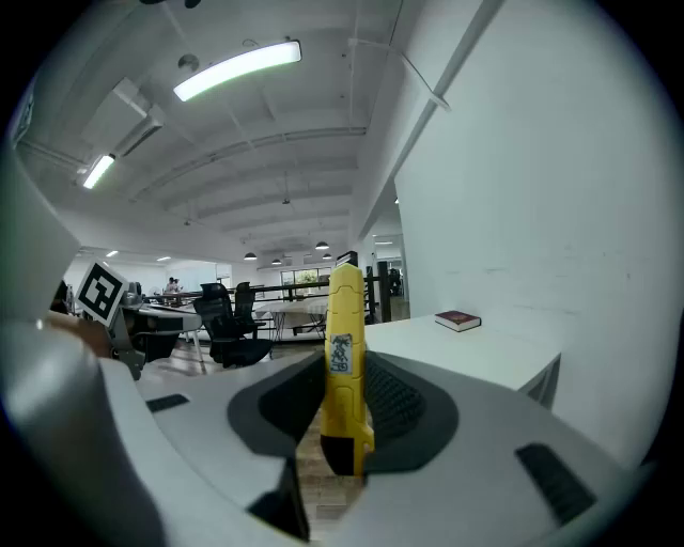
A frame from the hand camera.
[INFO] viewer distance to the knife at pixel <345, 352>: 0.106 metres
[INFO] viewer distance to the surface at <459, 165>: 0.705 metres
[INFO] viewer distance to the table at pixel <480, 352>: 0.472 metres
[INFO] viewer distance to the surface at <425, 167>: 1.028 metres
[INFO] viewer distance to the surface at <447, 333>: 0.703 metres
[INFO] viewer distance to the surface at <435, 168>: 0.923 metres
